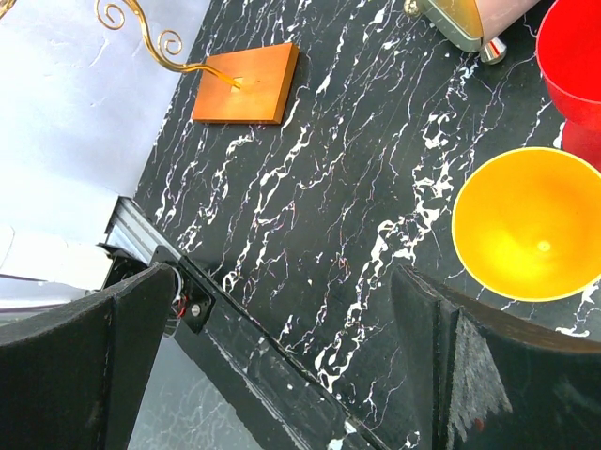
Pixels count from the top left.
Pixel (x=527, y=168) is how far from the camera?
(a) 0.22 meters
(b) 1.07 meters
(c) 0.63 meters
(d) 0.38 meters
(a) 0.22 meters
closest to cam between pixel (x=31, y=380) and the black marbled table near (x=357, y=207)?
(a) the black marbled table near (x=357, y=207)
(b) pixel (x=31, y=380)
(b) pixel (x=31, y=380)
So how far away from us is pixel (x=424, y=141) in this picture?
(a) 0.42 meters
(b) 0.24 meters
(a) 0.42 meters
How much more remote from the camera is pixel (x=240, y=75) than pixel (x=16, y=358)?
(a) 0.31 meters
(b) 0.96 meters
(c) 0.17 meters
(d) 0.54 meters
(d) 0.54 meters
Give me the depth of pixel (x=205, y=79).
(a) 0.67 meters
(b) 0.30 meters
(a) 0.67 meters
